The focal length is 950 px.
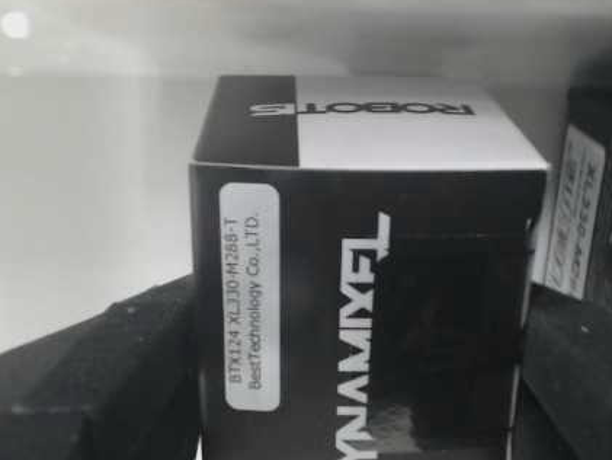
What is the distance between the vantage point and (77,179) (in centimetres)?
19.5

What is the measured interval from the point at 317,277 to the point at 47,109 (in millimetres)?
88

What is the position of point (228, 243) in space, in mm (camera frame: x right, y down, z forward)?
(-10, 2, 125)

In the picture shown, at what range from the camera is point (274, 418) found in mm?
137

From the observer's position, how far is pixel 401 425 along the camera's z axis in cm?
13.7

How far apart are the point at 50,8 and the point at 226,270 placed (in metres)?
0.080

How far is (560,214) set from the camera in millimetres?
189

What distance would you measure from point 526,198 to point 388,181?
1.8cm

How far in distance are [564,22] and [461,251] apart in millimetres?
70

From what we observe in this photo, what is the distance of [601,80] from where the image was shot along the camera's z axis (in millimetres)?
186

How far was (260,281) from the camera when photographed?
12.8 cm

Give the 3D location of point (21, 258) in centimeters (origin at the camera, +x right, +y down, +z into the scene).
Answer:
(-6.0, 0.6, 20.0)

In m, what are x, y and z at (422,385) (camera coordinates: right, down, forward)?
(0.017, 0.022, 0.134)

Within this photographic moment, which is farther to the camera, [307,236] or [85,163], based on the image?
[85,163]

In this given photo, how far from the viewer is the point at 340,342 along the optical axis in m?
0.131

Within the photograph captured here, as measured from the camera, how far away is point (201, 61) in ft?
0.613

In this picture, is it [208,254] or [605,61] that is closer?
[208,254]

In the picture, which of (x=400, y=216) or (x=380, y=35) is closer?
(x=400, y=216)

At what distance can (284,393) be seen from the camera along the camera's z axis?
0.443 feet

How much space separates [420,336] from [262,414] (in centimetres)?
2.6
